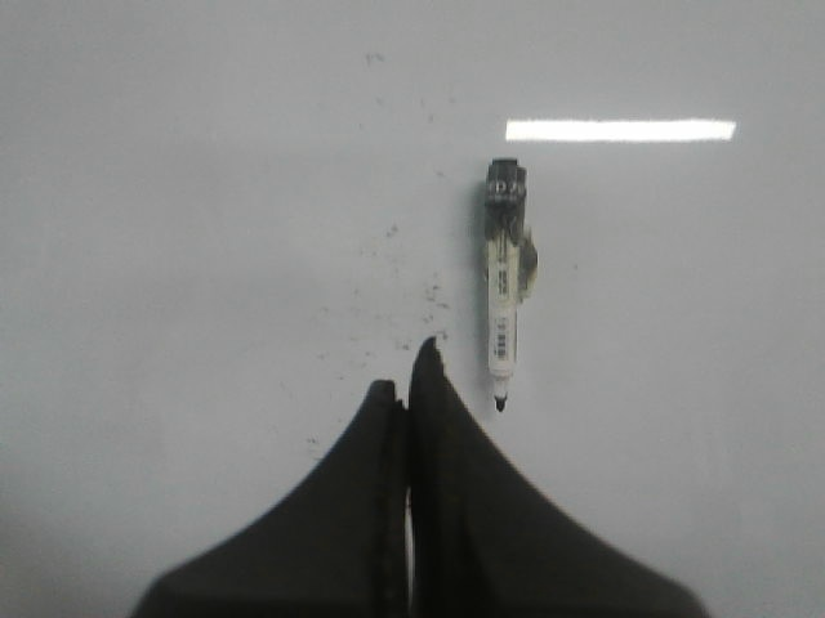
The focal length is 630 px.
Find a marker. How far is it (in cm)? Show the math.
Location: (511, 254)
Endpoints: (507, 159), (514, 366)
Size in the image = sqrt((514 - 507)^2 + (366 - 159)^2) = 207 px
True size ≈ 10.9 cm
Distance = focal length * true size / size in the image = 630 * 10.9 / 207 = 33.2 cm
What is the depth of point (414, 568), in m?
0.10
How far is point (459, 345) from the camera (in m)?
0.35
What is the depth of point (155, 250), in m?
0.36
